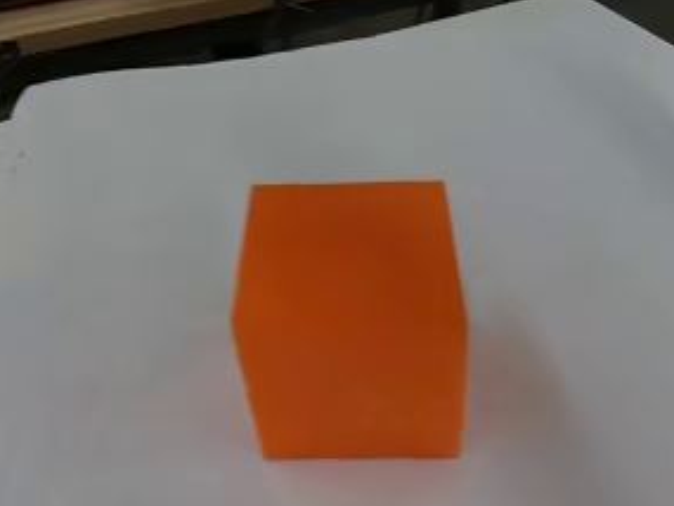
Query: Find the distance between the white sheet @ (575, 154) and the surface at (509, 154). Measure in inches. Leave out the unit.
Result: 1.6
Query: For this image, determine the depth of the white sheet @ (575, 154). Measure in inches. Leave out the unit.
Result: 17.8
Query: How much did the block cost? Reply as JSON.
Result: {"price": null, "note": "can't tell from the photo"}
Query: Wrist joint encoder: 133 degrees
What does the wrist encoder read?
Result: 133 degrees
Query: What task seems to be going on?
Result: Possibly approaching a block to pick it up
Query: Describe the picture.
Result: A plain orange block sits on a white, paper-like surface, with a dark area and a strip of wood-like material behind it.
